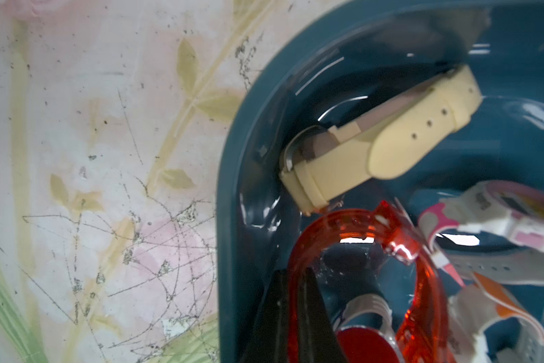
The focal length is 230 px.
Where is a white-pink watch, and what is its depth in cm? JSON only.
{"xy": [521, 216], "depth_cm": 8.6}
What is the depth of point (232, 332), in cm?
6.4
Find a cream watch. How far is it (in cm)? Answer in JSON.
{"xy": [376, 139], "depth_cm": 7.4}
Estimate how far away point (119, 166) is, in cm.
13.5
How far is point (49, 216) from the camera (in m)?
0.147
